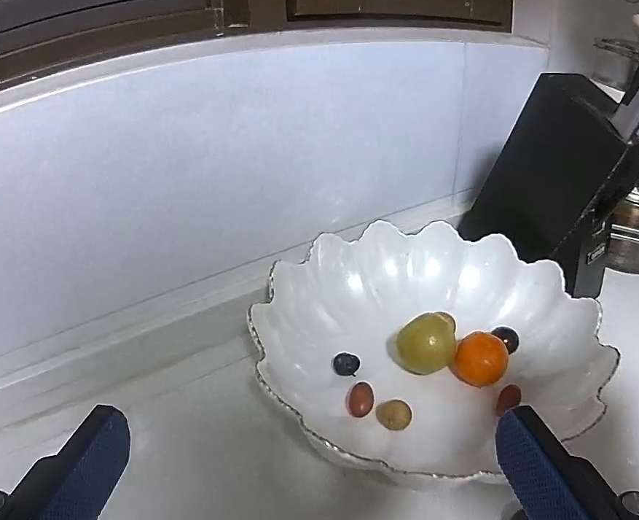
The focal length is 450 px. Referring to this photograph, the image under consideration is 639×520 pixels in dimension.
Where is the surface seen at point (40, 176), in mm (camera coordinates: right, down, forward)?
(-192, -60, 264)

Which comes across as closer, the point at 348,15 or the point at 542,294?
the point at 542,294

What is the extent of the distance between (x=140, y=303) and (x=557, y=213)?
1.261 ft

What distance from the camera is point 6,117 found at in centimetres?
23.1

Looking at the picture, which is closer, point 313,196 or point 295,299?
point 295,299

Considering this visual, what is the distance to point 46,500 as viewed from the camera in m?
0.06

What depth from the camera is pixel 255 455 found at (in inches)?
11.92

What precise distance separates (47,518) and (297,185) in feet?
1.16

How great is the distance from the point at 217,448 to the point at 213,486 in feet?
0.11

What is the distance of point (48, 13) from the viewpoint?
1.041ft

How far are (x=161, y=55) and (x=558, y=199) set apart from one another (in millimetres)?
362

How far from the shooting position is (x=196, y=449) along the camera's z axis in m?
0.30

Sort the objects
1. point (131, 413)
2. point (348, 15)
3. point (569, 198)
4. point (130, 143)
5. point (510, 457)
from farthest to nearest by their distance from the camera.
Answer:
point (348, 15), point (569, 198), point (131, 413), point (130, 143), point (510, 457)

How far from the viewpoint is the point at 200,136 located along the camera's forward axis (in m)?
0.32

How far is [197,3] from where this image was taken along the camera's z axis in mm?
393

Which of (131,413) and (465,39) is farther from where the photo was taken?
(465,39)

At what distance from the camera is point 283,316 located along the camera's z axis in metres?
0.36

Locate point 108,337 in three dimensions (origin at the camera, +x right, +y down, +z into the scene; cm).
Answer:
(-17.7, 6.4, 34.4)

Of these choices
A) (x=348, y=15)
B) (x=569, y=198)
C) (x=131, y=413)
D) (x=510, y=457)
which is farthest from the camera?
(x=348, y=15)

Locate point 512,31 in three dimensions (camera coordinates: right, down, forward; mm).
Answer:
(278, -332, 545)

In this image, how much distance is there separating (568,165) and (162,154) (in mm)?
341

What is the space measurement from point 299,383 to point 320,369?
0.110 feet

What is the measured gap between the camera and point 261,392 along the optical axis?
1.165ft
